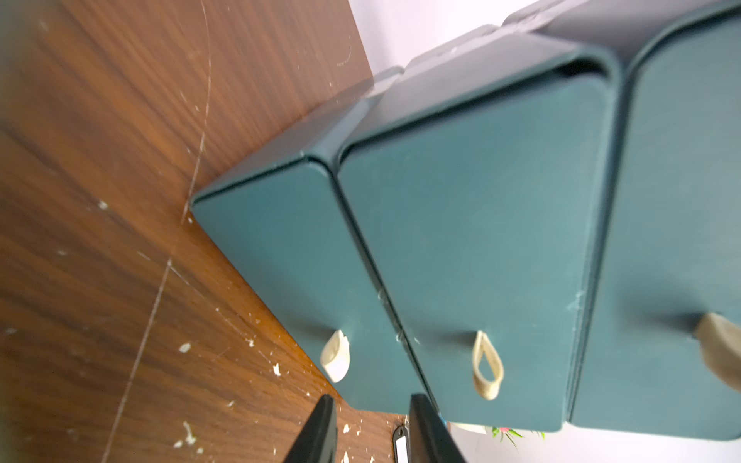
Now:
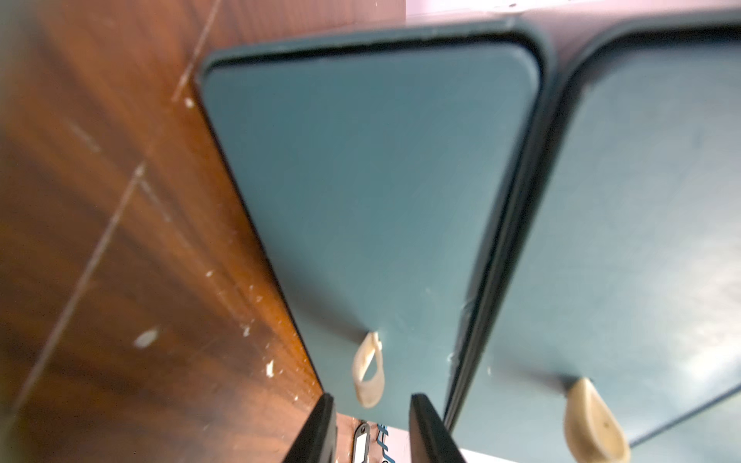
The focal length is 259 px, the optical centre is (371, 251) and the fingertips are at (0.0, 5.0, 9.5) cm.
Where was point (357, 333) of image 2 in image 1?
[328, 333]
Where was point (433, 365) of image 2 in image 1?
[389, 347]
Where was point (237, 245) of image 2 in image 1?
[234, 289]
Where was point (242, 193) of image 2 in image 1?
[228, 259]
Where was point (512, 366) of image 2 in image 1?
[429, 332]
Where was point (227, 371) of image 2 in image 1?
[241, 369]
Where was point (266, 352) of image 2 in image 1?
[271, 357]
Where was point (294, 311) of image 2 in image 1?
[286, 326]
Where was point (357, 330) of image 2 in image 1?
[327, 330]
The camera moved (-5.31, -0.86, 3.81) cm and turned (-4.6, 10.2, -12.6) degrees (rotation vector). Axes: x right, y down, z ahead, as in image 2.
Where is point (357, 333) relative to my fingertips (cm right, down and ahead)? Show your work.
Match in image 1: (328, 333)
Lens distortion: small
Corrected for the turn = (328, 333) rotated by (4.6, -10.2, 12.6) degrees = (265, 298)
Shift in x = 265 − 357 = -92 px
Pixels from centre = 265 − 371 = -106 px
Depth = (focal length × move right − pixels from centre × move ahead) ÷ shift = (259 × (-5.31) − (-106) × 3.81) ÷ (-92) = (-1375.29 − (-403.86)) ÷ (-92) = -971.43 ÷ (-92) = 10.6 cm
Right of the camera ≈ -0.6 cm
Down from the camera ≈ 3.1 cm
From the fingertips = (right, down, depth) − fingertips = (-0.6, 3.1, 10.6) − (0.0, 5.0, 9.5) = (-0.6, -1.9, 1.1) cm
If I closed now, would that point be between the fingertips? no
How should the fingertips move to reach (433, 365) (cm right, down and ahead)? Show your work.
Match in image 1: (389, 347)
Lens distortion: small
Corrected for the turn = (389, 347) rotated by (4.6, -10.2, 12.6) degrees = (324, 322)
Shift in x = 324 − 433 = -109 px
Pixels from centre = 324 − 371 = -47 px
Depth = (focal length × move right − pixels from centre × move ahead) ÷ shift = (259 × (-5.31) − (-47) × 3.81) ÷ (-109) = (-1375.29 − (-179.07)) ÷ (-109) = -1196.22 ÷ (-109) = 11.0 cm
Right of the camera ≈ 2.6 cm
Down from the camera ≈ 4.5 cm
From the fingertips = (right, down, depth) − fingertips = (2.6, 4.5, 11.0) − (0.0, 5.0, 9.5) = (2.6, -0.5, 1.5) cm
If I closed now, would that point be between the fingertips? no
